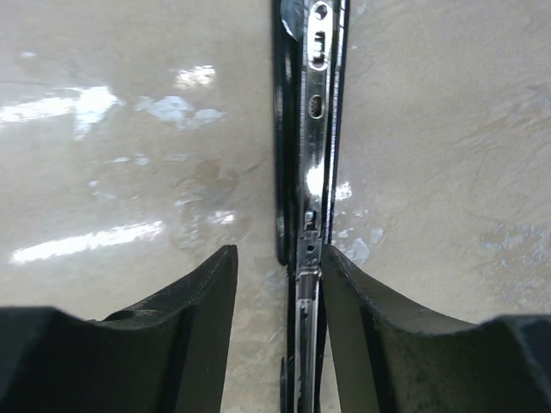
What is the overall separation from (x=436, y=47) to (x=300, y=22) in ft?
0.240

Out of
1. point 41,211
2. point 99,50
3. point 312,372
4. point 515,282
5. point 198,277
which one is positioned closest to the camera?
point 198,277

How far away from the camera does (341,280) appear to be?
103 millimetres

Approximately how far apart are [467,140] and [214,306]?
17.0 cm

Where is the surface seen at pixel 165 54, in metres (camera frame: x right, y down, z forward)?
(-0.056, -0.075, 0.160)

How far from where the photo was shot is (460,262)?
0.730 ft

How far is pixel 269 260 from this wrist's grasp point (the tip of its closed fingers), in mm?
58

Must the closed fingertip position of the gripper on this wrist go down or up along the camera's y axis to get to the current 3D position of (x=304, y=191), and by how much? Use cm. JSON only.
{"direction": "up", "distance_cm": 2.8}

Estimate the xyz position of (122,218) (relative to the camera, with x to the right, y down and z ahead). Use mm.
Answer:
(-89, 4, 187)

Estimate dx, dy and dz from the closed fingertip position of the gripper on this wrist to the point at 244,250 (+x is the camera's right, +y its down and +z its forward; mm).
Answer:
(-21, 5, 53)

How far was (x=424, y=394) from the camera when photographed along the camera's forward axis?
2.03 inches

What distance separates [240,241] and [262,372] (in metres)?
0.104

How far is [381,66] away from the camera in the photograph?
172 mm

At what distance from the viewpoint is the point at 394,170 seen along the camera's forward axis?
7.63 inches

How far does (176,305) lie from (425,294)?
195 millimetres

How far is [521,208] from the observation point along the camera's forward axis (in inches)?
8.35

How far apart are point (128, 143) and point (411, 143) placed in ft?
0.498

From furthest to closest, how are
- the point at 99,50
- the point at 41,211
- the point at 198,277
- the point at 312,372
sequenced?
the point at 312,372 > the point at 41,211 > the point at 99,50 > the point at 198,277

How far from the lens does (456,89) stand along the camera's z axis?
0.593 ft

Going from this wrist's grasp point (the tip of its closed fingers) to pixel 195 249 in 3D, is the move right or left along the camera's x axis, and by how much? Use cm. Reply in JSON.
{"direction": "left", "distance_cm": 4.9}

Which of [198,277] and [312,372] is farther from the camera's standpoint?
[312,372]

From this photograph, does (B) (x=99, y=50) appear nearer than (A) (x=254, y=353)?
Yes

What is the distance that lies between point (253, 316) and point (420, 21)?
19.2cm

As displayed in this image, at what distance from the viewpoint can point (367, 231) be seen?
0.206 m

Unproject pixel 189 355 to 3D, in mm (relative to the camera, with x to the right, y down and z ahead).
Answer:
(-21, 32, 75)

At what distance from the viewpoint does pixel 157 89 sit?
16.5 cm
